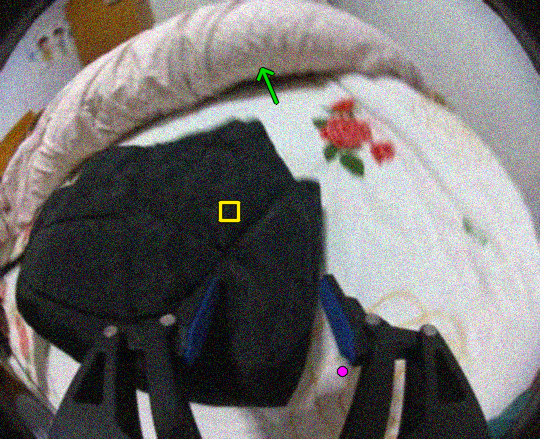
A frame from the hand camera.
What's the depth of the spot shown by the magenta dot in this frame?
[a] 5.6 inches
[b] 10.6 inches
a
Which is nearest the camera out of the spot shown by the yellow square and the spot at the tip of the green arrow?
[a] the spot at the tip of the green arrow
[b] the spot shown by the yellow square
b
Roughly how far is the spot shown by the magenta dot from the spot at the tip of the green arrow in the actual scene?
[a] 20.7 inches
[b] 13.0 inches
a
